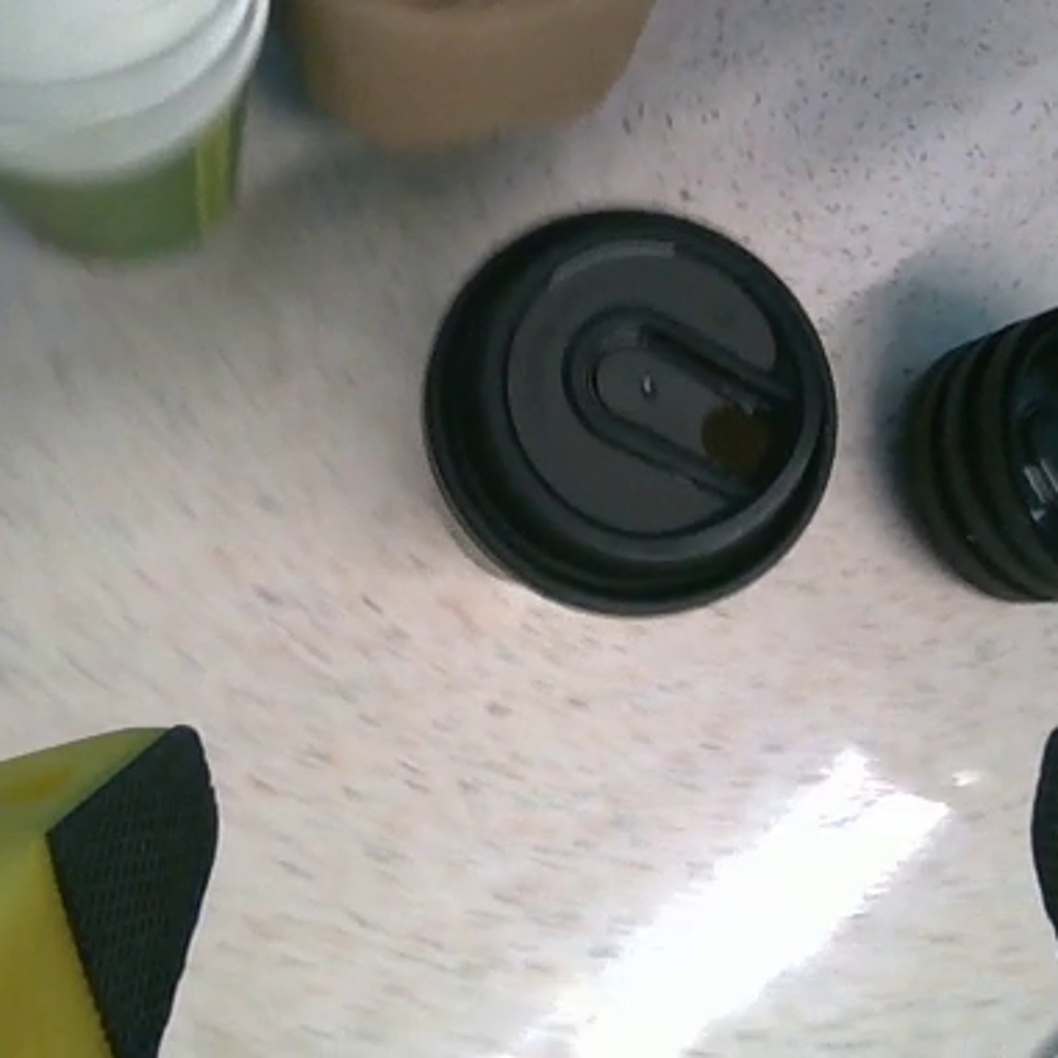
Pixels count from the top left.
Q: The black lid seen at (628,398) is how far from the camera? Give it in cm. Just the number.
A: 22.0
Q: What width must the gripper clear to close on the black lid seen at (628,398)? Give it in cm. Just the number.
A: 8.4
